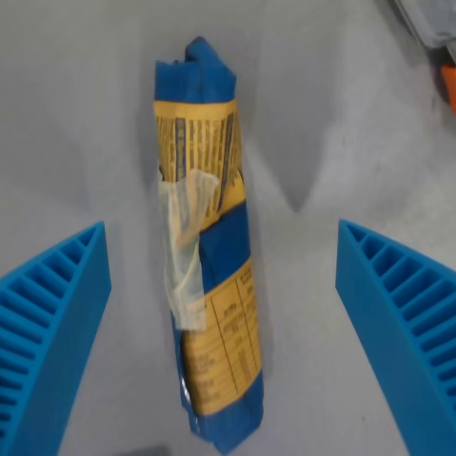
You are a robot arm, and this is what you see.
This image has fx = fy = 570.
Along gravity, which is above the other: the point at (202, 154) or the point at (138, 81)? the point at (202, 154)
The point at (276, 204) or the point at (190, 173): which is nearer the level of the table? the point at (276, 204)
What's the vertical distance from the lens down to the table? 0.212m
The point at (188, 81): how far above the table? 0.033m
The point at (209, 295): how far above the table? 0.033m
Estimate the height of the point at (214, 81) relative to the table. 0.034m
